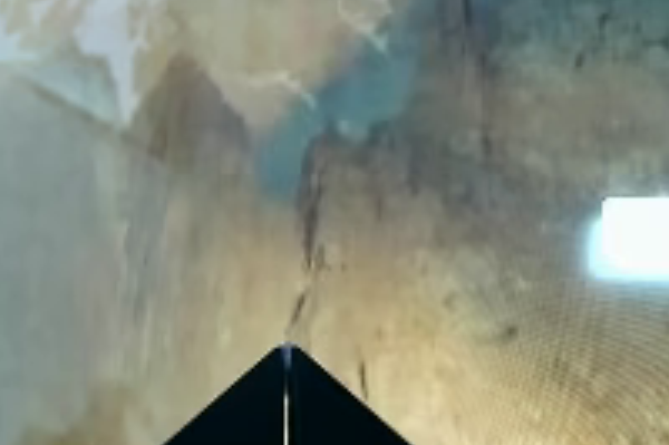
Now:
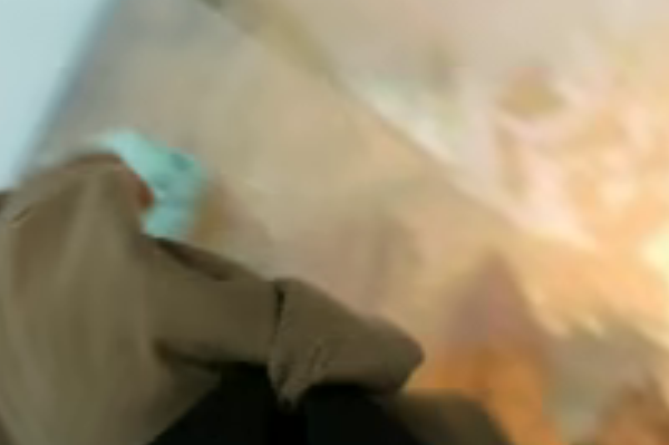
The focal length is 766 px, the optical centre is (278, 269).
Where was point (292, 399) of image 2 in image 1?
moved
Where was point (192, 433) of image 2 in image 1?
on the gripper
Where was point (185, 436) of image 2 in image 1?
on the gripper
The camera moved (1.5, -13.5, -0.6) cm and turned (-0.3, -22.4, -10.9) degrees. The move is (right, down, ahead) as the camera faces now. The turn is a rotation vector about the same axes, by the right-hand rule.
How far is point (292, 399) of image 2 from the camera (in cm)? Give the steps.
In image 1: it moved, so can't triangulate
Estimated depth ≈ 17.1 cm
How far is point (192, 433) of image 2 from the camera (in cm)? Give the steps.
In image 1: it moves with the camera, so can't triangulate
Estimated depth ≈ 14.5 cm
